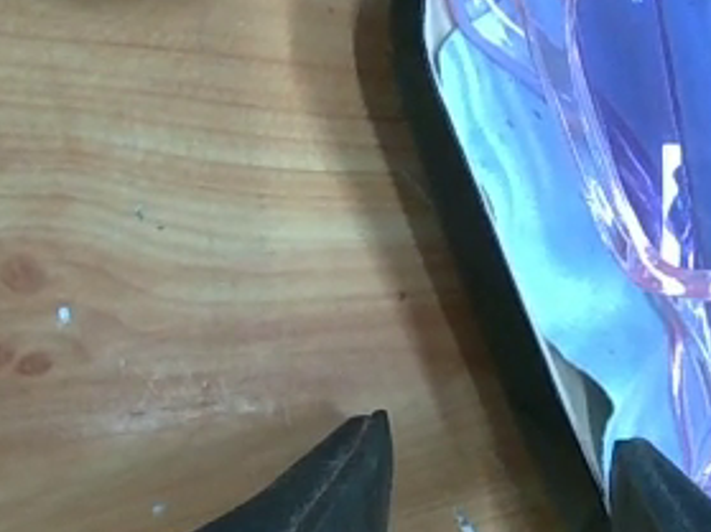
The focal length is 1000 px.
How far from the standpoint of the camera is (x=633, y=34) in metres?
0.146

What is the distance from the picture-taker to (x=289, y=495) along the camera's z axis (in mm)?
112

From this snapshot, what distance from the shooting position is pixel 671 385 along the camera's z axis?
5.91 inches

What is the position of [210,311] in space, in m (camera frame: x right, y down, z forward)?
(-0.020, 0.007, 0.144)

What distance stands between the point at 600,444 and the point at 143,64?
0.085 m

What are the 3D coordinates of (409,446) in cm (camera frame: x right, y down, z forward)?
(0.9, 2.9, 15.6)

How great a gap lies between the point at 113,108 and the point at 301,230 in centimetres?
3.1

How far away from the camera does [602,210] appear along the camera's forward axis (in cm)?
14.6

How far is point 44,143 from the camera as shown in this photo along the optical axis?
136 millimetres

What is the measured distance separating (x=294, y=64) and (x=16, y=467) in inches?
2.71

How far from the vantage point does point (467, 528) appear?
0.160 metres

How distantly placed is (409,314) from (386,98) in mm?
34

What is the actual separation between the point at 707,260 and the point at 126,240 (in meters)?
0.085

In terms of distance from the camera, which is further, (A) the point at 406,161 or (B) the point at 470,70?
(A) the point at 406,161

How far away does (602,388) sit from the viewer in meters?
0.146

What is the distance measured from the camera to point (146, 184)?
142 millimetres

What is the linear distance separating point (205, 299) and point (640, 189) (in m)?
0.066

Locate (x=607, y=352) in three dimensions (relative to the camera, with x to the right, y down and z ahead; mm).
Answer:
(38, 13, 147)

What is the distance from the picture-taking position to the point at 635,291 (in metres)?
0.147
